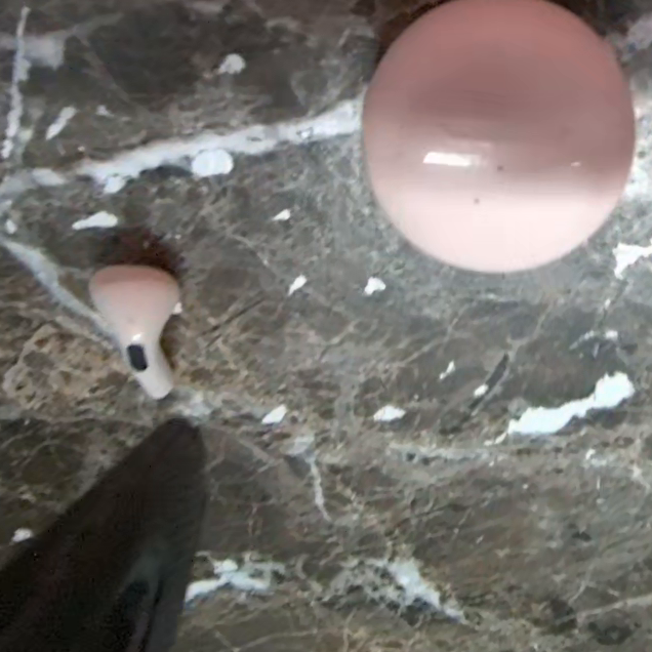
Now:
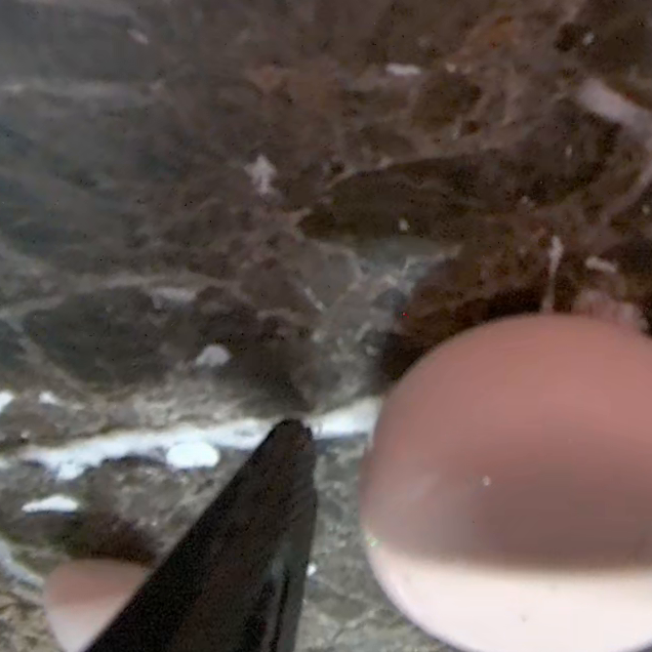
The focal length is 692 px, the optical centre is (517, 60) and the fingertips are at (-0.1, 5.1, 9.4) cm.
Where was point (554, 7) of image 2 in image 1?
out of view
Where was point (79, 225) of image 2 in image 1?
out of view
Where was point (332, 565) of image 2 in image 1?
[320, 275]
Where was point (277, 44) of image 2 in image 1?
out of view
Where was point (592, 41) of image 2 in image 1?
out of view
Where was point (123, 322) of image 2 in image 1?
[166, 35]
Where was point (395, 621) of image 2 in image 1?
[369, 333]
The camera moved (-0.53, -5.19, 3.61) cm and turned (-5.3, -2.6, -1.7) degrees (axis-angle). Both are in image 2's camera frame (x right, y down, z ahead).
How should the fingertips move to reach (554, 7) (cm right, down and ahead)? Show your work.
Same point in image 1: out of view, so can't triangulate
Depth by eye: about 7.5 cm
Right of the camera = (x - centre x) * depth / focal length = (554 - 517) * 7.5 / 692 = 0.4 cm
Down from the camera = (y - centre y) * depth / focal length = (7 - 60) * 7.5 / 692 = -0.6 cm
Offset = (right, down, depth) - fingertips = (0.4, -0.6, 7.5) - (-0.1, 5.1, 9.4) = (0.5, -5.7, -1.9) cm
Between the fingers? no
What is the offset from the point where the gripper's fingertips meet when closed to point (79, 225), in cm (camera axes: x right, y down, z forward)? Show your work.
Same point in image 1: out of view, so can't triangulate
Depth by eye: about 8.8 cm
Right of the camera = (x - centre x) * depth / focal length = (79 - 517) * 8.8 / 692 = -5.6 cm
Down from the camera = (y - centre y) * depth / focal length = (225 - 60) * 8.8 / 692 = 2.1 cm
Offset = (right, down, depth) - fingertips = (-5.6, 2.1, 8.8) - (-0.1, 5.1, 9.4) = (-5.5, -3.0, -0.6) cm
Between the fingers? no
